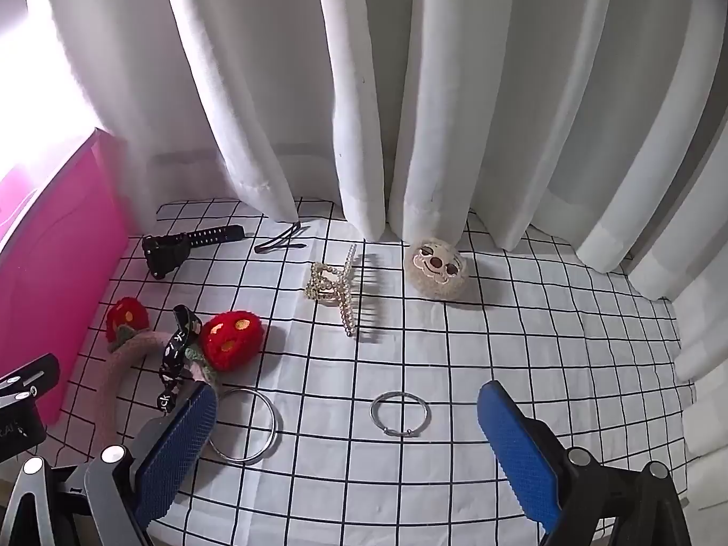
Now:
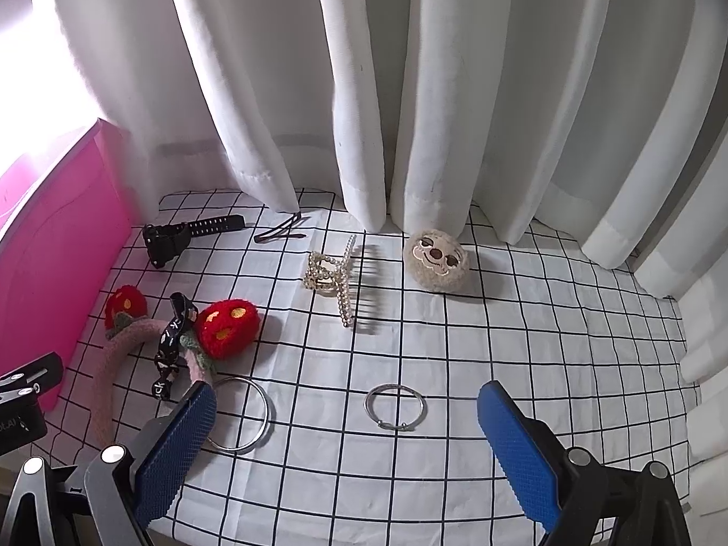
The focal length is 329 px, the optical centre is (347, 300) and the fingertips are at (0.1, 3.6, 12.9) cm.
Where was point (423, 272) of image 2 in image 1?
[424, 280]
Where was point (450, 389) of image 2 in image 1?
[452, 395]
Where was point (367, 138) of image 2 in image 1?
[368, 148]
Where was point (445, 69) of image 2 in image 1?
[446, 79]
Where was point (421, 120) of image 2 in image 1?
[421, 129]
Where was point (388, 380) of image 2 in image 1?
[392, 388]
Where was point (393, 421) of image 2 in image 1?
[398, 428]
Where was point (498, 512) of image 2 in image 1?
[502, 512]
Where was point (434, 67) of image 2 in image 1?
[435, 77]
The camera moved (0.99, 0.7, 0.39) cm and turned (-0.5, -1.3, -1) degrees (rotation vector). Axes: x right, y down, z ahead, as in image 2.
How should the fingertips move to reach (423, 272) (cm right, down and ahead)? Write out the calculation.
Same point in image 1: (424, 280)
Lens distortion: small
Without the rotation = (424, 280) rotated by (0.5, 1.3, 1) degrees = (432, 278)
Shift in x = 432 − 423 = 9 px, too small to triangulate
Estimated depth ≈ 32.7 cm
Right of the camera ≈ 7.8 cm
Down from the camera ≈ -2.9 cm
Offset = (right, down, depth) − fingertips = (7.8, -2.9, 32.7) − (0.1, 3.6, 12.9) = (7.7, -6.5, 19.8) cm
Would closing now pinch that exact spot? no
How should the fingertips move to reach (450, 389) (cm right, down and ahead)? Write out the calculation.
Same point in image 1: (452, 395)
Lens distortion: small
Without the rotation = (452, 395) rotated by (0.5, 1.3, 1) degrees = (458, 394)
Shift in x = 458 − 450 = 8 px, too small to triangulate
Estimated depth ≈ 29.2 cm
Right of the camera ≈ 9.8 cm
Down from the camera ≈ 8.3 cm
Offset = (right, down, depth) − fingertips = (9.8, 8.3, 29.2) − (0.1, 3.6, 12.9) = (9.7, 4.7, 16.3) cm
Would closing now pinch that exact spot? no
